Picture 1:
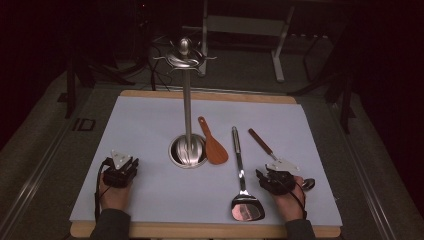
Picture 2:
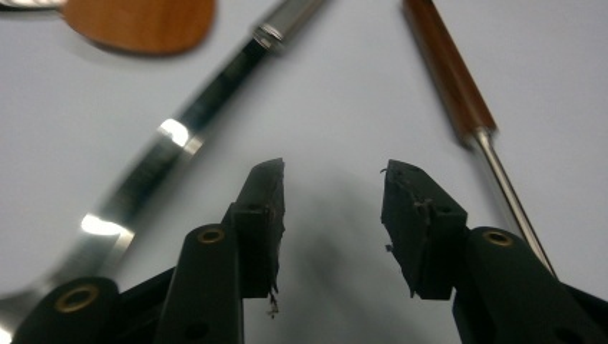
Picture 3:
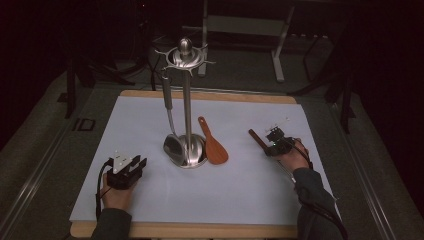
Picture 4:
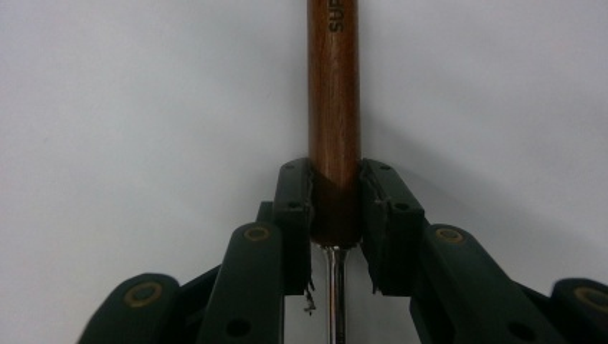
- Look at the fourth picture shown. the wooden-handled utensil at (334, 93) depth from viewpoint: 3.5 inches.
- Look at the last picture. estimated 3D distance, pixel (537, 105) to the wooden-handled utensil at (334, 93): 3.4 inches.
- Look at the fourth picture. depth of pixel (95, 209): 4.3 inches.
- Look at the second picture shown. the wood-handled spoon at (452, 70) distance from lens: 6.6 inches.
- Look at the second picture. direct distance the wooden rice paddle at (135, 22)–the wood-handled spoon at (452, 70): 6.9 inches.
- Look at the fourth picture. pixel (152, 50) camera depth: 4.5 inches.
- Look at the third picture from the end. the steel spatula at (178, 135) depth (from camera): 5.3 inches.
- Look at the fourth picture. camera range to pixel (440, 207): 4.6 inches.
